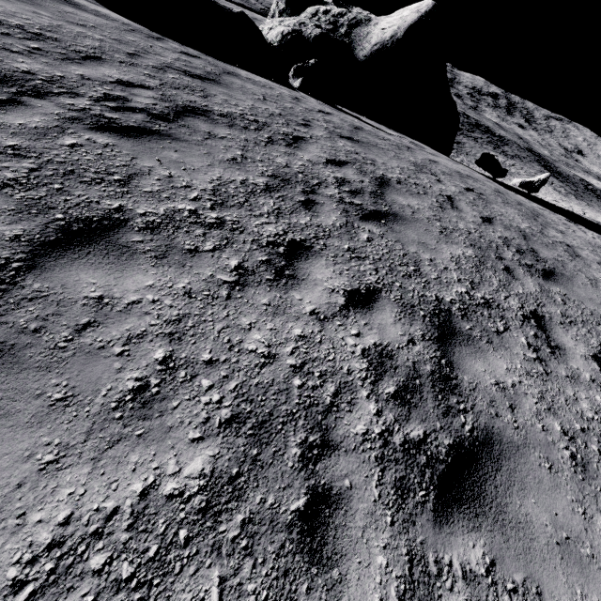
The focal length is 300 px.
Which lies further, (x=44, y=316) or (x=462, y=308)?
(x=462, y=308)

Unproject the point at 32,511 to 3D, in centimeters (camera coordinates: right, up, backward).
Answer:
(-137, -108, -154)

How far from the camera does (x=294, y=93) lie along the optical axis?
10.7 metres

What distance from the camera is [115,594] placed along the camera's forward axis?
1.45 meters

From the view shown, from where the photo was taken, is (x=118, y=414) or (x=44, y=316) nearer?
(x=118, y=414)

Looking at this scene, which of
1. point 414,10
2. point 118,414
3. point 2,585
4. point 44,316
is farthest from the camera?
point 414,10

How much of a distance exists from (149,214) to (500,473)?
4.29 metres

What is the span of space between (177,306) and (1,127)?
324 cm

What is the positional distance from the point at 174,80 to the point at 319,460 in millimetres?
7903

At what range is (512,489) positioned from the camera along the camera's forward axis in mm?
2562

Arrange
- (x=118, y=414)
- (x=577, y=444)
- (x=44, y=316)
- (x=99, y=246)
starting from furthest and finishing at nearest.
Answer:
(x=577, y=444) → (x=99, y=246) → (x=44, y=316) → (x=118, y=414)

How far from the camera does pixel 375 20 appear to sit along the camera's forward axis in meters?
17.8

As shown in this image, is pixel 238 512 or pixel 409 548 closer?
pixel 238 512

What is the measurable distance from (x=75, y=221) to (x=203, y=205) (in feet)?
4.52

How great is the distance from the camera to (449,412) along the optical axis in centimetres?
290

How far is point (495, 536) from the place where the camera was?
88.5 inches

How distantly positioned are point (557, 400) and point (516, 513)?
183 centimetres

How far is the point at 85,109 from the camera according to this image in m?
4.40

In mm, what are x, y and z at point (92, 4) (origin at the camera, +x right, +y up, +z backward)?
(-6273, 8935, -9062)

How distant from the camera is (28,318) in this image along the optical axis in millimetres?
2166

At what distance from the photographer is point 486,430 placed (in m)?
2.91

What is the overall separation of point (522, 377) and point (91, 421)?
14.4 feet

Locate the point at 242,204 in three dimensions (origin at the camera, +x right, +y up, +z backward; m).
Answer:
(-0.80, 1.33, -4.14)
